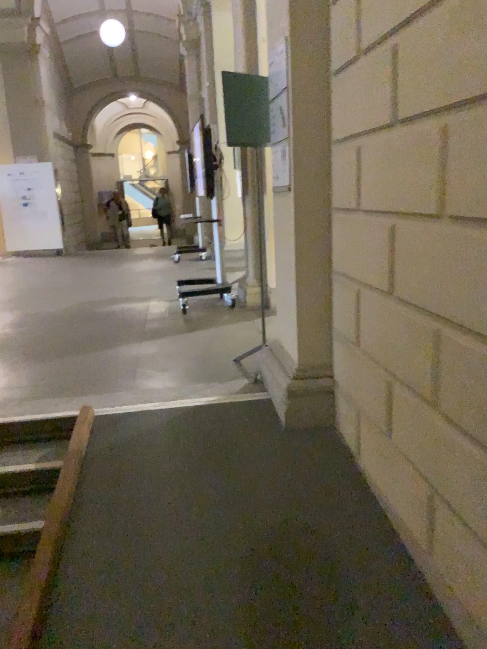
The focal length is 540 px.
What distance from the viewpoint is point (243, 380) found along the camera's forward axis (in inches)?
134

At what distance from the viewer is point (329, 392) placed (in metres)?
2.74

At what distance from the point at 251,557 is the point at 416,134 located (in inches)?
59.0

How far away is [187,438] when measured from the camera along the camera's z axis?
8.91ft

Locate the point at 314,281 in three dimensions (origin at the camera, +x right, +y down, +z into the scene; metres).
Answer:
(0.35, -0.17, 2.61)

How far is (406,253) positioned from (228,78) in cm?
197

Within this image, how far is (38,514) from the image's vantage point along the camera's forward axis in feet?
8.26

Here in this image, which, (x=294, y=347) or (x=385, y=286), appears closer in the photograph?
(x=385, y=286)

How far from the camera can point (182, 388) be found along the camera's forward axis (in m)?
3.34

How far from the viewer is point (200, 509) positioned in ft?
7.15

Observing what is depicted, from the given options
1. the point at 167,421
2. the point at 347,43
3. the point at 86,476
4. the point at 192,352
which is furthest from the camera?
the point at 192,352

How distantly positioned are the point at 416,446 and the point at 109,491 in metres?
1.29

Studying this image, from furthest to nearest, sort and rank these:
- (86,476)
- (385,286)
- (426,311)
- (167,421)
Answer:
(167,421) → (86,476) → (385,286) → (426,311)

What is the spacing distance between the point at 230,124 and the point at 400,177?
1.83m

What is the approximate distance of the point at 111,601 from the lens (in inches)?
69.3

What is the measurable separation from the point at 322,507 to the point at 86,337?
9.77 feet

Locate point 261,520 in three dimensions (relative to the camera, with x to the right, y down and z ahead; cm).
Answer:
(7, 78, 210)

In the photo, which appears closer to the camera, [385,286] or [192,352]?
[385,286]

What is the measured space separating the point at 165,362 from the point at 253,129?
5.50 feet

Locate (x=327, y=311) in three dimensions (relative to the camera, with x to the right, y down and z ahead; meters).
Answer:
(0.42, -0.03, 2.66)

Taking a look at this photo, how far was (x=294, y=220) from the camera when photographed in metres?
2.59

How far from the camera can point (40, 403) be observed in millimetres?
3232

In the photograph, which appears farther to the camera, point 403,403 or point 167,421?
point 167,421
